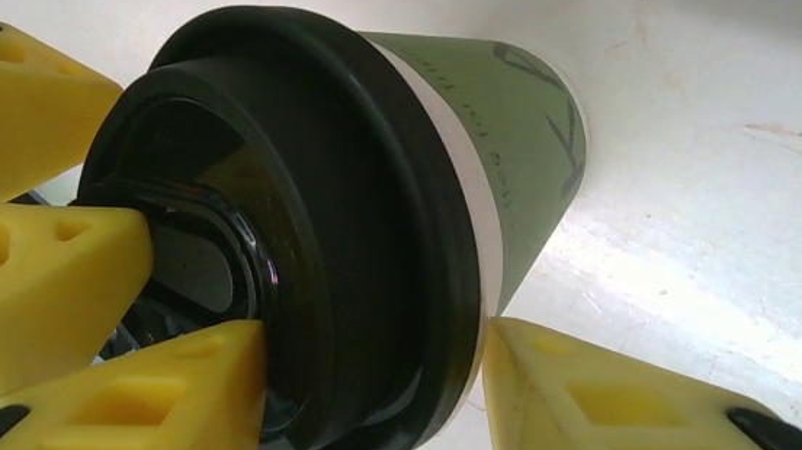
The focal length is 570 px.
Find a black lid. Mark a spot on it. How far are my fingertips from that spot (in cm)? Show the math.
Where the fingertips would meet: pixel (377, 346), depth ≈ 9.4 cm
Black lid: pixel (286, 167), depth ≈ 8.0 cm
Forward = object depth - fingertip depth = 8.0 - 9.4 = -1.4 cm
Right of the fingertips ≈ -1.3 cm
Down from the fingertips ≈ -3.0 cm
Total distance = sqrt(forward^2 + right^2 + down^2) = sqrt((-1.4)^2 + (-1.3)^2 + (-3.0)^2) = 3.6 cm
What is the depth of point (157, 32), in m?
0.298
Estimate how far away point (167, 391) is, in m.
0.071
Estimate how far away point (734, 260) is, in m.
0.161
